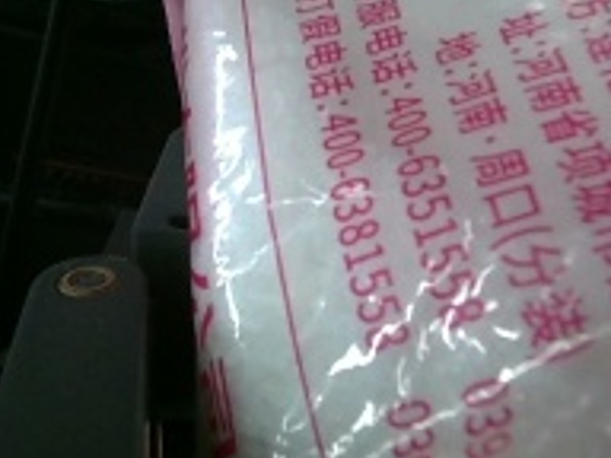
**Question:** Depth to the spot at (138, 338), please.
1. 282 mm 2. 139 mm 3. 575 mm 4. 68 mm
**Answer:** 4. 68 mm

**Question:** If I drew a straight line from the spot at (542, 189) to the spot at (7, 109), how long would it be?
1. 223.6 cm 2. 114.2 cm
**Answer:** 1. 223.6 cm

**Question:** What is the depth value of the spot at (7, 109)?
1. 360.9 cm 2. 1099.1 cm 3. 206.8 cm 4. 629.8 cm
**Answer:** 3. 206.8 cm

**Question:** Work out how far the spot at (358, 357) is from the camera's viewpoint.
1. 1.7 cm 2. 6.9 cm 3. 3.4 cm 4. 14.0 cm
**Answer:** 2. 6.9 cm

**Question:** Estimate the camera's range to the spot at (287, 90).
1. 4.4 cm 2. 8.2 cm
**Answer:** 2. 8.2 cm

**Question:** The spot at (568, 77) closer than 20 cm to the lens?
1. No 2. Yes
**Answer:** 2. Yes

